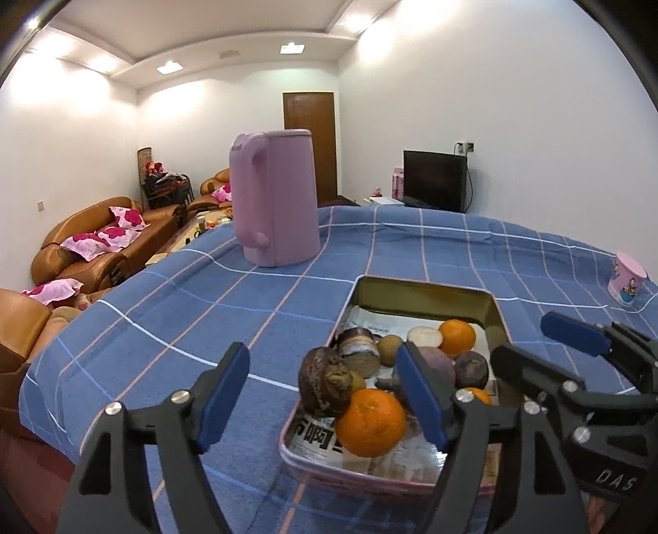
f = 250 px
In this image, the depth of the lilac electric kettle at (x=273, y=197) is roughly 35.0 cm.
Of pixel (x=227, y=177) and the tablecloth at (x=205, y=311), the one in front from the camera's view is the tablecloth at (x=205, y=311).
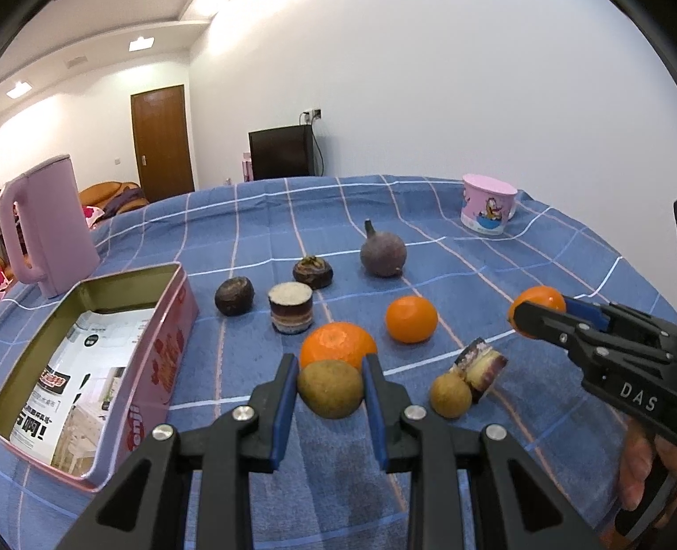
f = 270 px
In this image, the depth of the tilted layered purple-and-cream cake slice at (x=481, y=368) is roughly 13.7 cm.
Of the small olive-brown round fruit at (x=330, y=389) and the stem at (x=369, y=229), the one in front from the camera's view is the small olive-brown round fruit.
